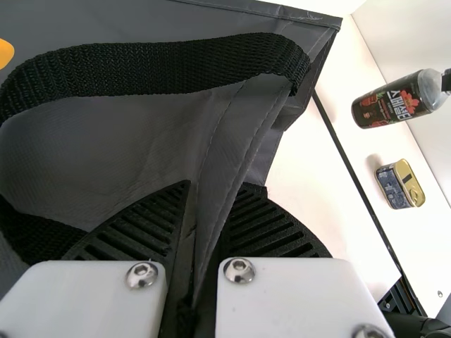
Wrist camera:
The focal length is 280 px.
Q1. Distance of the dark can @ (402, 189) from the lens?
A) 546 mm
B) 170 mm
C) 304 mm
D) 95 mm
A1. A)

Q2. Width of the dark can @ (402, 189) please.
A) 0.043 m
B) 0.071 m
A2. B)

